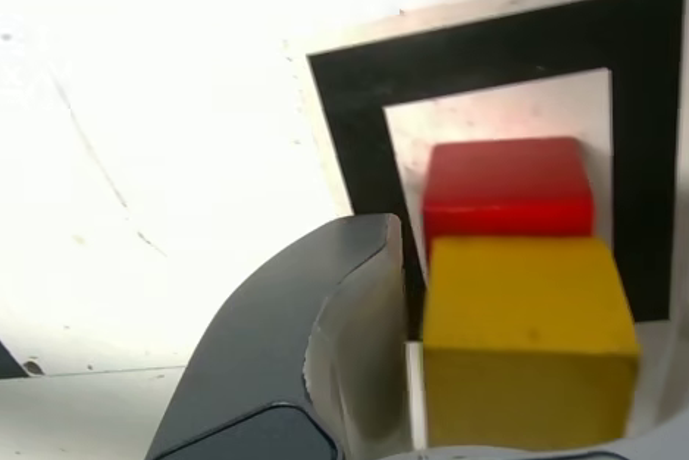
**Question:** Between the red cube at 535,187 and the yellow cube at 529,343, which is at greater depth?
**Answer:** The red cube

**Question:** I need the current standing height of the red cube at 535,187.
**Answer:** ~0.039 m

